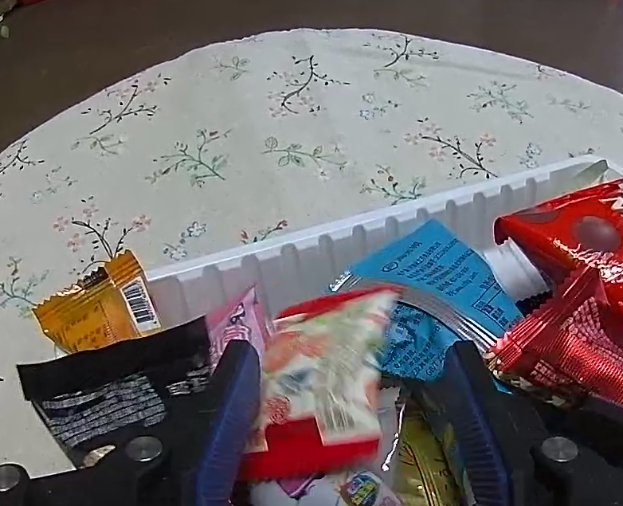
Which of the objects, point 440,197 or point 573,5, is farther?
point 573,5

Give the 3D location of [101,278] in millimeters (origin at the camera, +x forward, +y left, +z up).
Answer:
(164, 75, -10)

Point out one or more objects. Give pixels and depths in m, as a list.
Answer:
- white tray (445, 205): 0.201 m
- black packet (119, 389): 0.124 m
- orange packet (103, 313): 0.156 m
- red-and-green fruit snack packet (322, 389): 0.119 m
- round floral table (222, 134): 0.269 m
- blue packet (441, 286): 0.159 m

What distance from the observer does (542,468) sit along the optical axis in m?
0.070

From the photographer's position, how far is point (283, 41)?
1.037 feet

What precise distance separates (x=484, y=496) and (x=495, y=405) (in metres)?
0.020

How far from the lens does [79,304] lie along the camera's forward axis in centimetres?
15.8

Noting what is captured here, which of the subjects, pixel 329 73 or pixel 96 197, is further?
pixel 329 73

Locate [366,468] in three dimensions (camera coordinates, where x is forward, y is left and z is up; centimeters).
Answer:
(11.2, -1.3, -5.3)

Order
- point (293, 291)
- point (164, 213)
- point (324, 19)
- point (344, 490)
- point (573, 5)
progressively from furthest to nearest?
point (573, 5) → point (324, 19) → point (164, 213) → point (293, 291) → point (344, 490)

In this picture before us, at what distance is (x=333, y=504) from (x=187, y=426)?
42mm

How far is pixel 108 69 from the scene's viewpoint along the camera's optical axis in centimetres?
117.6

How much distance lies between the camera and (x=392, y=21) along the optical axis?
130.6 centimetres

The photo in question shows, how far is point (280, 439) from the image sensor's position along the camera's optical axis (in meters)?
0.112

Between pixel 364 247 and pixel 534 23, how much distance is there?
155.9cm

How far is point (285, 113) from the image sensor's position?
0.277 m

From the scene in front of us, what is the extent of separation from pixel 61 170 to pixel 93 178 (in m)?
0.026

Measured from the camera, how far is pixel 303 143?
0.264 m
